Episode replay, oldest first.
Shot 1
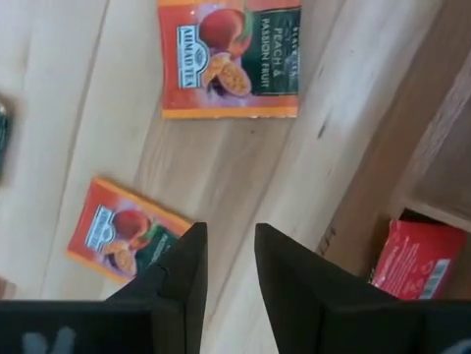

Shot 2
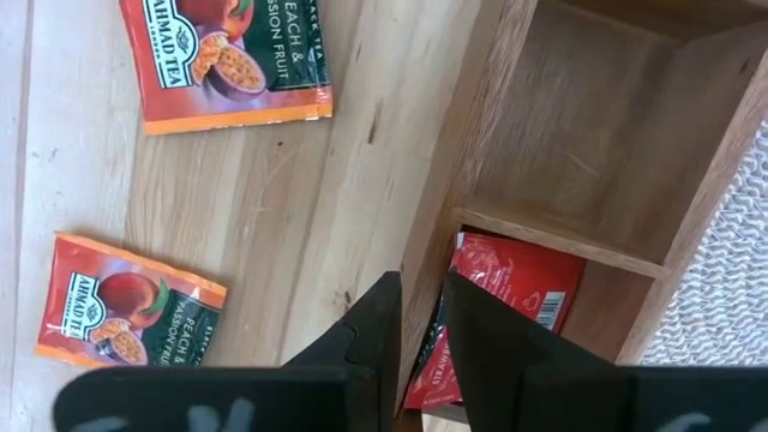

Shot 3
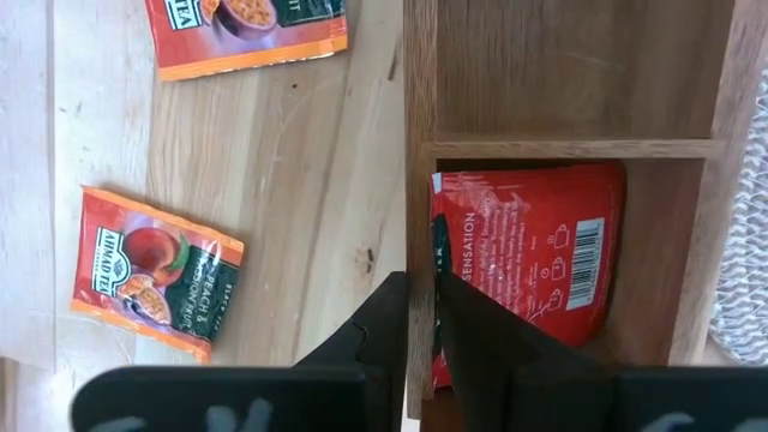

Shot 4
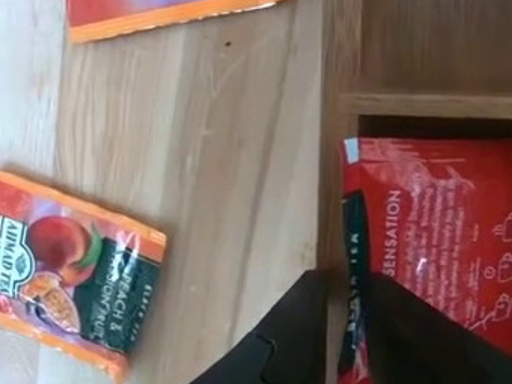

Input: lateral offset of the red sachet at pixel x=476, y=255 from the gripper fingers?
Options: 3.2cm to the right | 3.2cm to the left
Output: 3.2cm to the right
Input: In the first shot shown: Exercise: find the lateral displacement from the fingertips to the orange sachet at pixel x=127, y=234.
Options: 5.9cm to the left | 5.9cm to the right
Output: 5.9cm to the left
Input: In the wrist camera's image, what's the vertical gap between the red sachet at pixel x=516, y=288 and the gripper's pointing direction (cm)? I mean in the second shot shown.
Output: 1.0cm down.
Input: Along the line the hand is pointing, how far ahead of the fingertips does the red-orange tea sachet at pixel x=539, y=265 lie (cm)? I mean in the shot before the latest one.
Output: 0.8cm.
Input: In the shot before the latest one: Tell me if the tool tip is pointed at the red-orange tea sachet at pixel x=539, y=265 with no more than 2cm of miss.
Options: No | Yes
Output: No
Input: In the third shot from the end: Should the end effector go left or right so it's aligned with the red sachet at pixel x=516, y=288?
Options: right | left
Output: right
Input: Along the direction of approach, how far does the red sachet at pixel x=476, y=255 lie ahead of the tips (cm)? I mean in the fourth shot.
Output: 0.7cm.
